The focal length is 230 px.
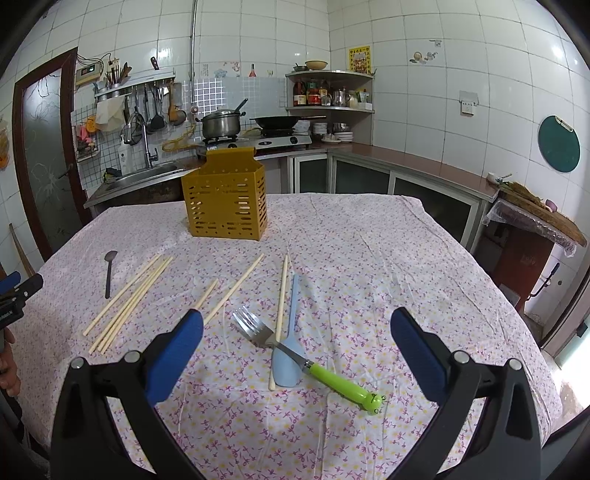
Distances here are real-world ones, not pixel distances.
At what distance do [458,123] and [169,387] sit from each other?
1.766m

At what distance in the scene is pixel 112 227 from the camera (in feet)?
1.575

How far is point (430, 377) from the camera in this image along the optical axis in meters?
0.060

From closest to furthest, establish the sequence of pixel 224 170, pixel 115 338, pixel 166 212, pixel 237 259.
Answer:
pixel 115 338 → pixel 237 259 → pixel 224 170 → pixel 166 212

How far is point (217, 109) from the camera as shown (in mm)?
1415

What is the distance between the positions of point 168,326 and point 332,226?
0.358m

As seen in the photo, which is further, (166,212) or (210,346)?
(166,212)

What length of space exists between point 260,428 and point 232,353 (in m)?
0.091

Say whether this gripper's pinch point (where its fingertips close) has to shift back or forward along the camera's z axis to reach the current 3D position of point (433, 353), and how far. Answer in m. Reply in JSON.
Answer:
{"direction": "back", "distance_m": 0.066}

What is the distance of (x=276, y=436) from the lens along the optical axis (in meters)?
0.142

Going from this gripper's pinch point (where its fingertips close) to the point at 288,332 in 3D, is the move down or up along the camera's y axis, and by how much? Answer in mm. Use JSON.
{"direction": "down", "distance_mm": 66}

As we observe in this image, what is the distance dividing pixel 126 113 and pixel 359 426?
1.789 meters

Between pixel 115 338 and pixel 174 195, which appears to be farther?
pixel 174 195

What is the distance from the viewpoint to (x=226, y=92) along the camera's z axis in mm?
1396

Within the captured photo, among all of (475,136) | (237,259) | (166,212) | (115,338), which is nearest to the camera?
(115,338)

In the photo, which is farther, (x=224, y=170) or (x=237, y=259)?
(x=224, y=170)

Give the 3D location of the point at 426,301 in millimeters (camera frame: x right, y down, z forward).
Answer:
(184, 82, 273)

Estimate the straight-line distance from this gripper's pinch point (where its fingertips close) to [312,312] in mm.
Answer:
155

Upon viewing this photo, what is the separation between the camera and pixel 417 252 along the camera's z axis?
14.85 inches

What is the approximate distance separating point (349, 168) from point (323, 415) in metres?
1.452

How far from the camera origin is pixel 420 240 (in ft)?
1.342

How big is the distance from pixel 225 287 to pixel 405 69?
74.97 inches

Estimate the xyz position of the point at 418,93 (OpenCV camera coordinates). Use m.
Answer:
(0.910, -1.104, 1.226)

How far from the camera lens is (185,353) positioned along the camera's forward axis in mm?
81

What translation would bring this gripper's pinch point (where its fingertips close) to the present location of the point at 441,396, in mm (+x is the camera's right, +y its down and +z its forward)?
(48, 15, -78)

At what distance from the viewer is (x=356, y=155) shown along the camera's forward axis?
128.9 cm

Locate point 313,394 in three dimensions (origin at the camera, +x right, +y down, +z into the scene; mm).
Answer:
(17, 143, 179)
